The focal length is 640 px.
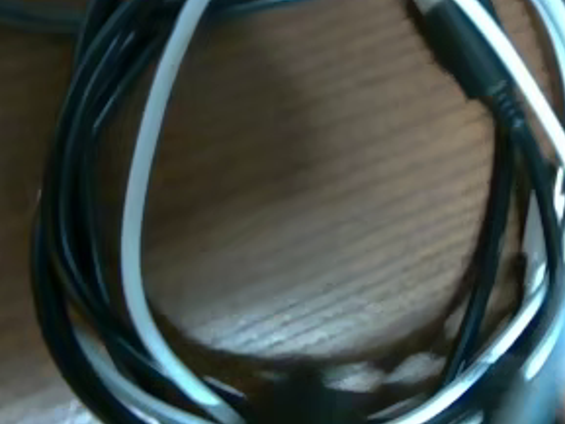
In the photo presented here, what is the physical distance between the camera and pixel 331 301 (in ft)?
0.465

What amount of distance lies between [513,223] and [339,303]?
0.152 feet

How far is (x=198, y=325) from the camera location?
136 millimetres

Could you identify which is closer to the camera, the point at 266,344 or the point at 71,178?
the point at 71,178

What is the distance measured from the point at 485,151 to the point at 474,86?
0.018m

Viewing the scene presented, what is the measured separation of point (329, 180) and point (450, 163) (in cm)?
3.0

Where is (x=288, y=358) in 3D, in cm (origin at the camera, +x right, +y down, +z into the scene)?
(0.2, 3.1, 14.1)

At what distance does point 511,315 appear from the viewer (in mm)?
147

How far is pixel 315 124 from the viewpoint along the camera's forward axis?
0.137 meters

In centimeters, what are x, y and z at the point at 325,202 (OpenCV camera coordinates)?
(1.0, -0.2, 13.9)

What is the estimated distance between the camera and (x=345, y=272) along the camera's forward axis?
142 mm

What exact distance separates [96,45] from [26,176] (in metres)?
0.030

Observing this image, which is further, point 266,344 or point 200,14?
point 266,344

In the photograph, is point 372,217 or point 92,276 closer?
point 92,276

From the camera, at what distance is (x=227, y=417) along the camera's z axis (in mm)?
123

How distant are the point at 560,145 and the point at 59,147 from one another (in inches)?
4.01

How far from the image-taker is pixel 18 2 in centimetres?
12.1

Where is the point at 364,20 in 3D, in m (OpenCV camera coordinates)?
(0.018, -0.042, 0.136)

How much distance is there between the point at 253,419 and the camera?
135 millimetres

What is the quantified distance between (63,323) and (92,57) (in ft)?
0.150

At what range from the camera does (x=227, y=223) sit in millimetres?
135
